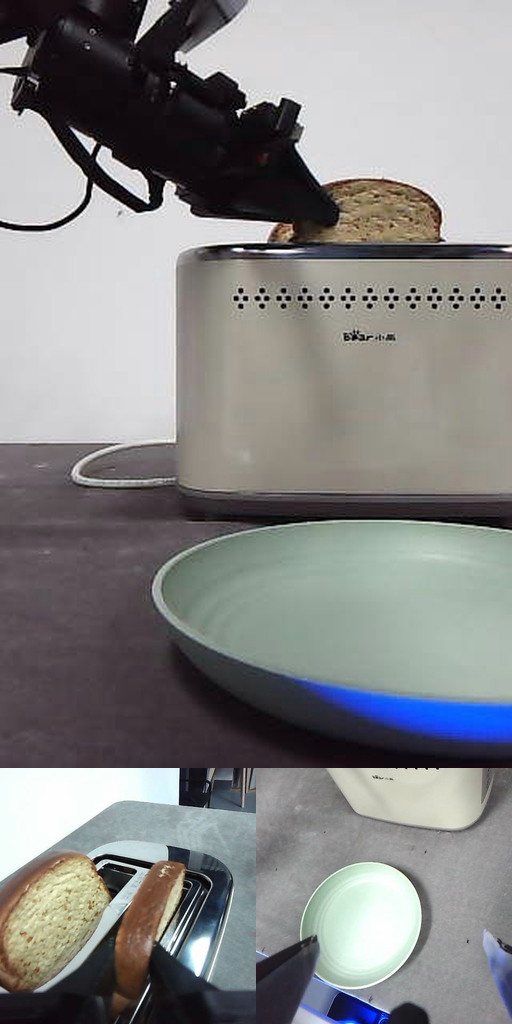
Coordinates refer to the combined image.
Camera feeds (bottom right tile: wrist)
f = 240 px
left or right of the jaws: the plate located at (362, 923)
Left.

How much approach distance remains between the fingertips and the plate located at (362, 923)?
~0.229m.

